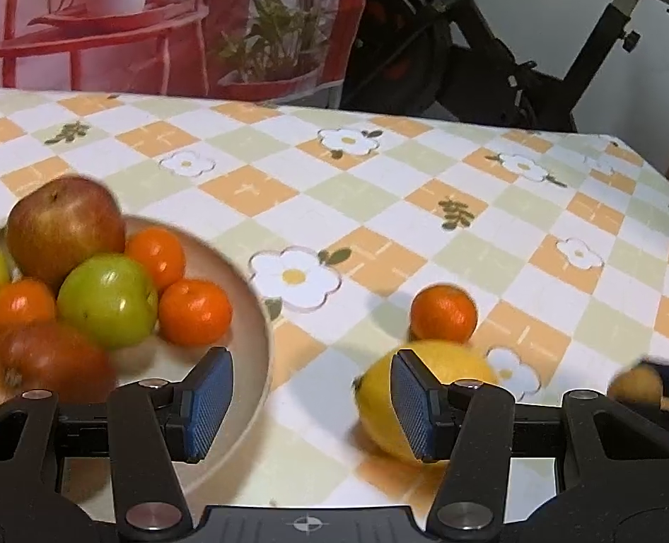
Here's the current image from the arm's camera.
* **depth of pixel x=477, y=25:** 1204 mm
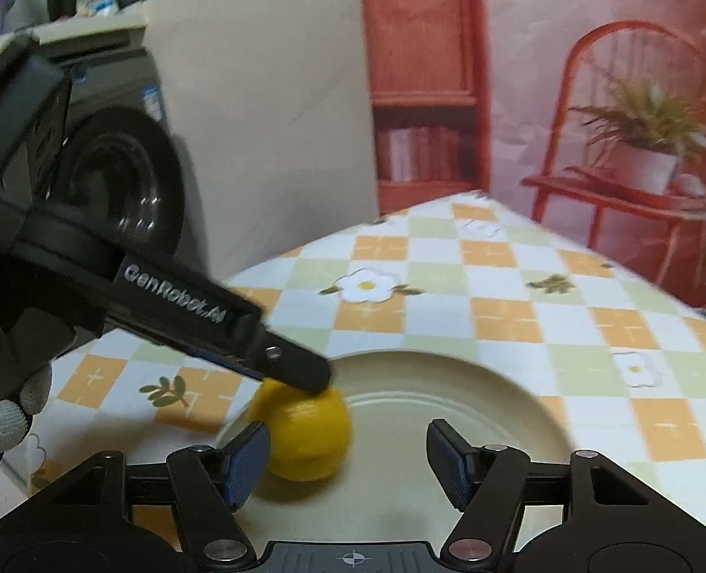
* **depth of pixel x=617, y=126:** 611 mm
